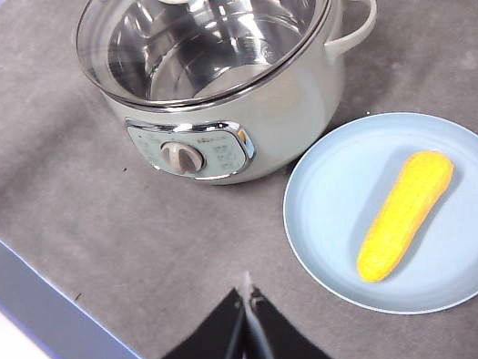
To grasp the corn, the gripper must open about 3.5 centimetres.
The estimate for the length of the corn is 13.2 centimetres.
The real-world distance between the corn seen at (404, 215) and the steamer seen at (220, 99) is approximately 18.0 centimetres.
